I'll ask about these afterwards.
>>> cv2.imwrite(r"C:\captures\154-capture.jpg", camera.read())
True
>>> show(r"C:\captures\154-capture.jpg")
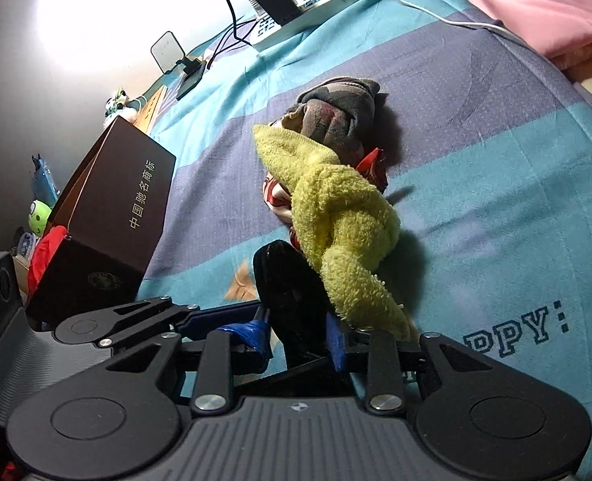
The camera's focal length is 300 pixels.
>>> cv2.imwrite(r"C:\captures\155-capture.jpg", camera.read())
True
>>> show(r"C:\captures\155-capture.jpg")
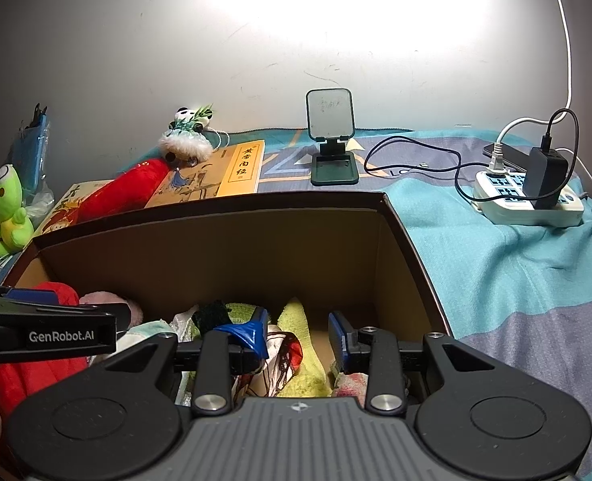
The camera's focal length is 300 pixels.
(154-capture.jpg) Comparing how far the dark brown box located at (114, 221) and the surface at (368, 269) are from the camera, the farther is the dark brown box located at (114, 221).
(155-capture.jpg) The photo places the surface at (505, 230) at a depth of twenty-seven centimetres.
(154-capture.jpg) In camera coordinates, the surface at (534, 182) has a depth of twelve centimetres.
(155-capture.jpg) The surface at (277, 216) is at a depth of twenty-one centimetres.
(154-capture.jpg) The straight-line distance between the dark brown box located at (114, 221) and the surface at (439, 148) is thirty centimetres.
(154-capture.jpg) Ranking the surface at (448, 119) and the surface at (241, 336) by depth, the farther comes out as the surface at (448, 119).
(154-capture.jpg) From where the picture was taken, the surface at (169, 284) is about twenty-eight centimetres away.
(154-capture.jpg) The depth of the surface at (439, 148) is seventeen centimetres.
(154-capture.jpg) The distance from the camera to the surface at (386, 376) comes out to seven centimetres.
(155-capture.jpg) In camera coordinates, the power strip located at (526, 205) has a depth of twenty-eight centimetres.
